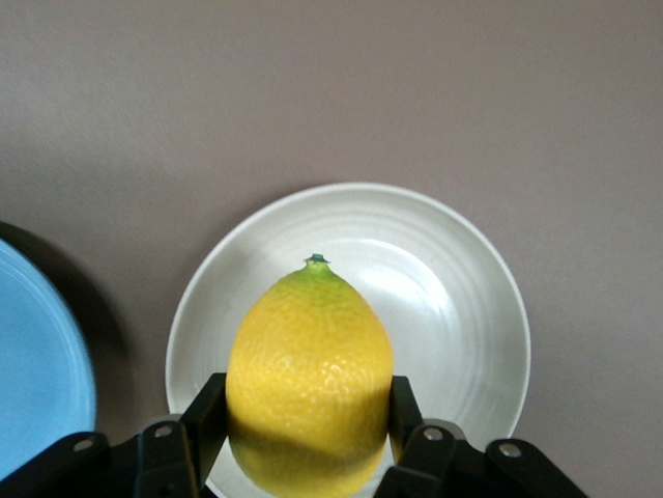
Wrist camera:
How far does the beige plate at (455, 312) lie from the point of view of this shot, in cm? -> Roughly 23.5 cm.
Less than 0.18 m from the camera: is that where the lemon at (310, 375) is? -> Yes.
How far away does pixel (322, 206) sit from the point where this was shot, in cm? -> Roughly 20.9 cm.
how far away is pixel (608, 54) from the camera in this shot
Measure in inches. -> Roughly 9.6 in.
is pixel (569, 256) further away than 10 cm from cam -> Yes.
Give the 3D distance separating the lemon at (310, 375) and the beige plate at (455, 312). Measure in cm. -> Roughly 13.8 cm.
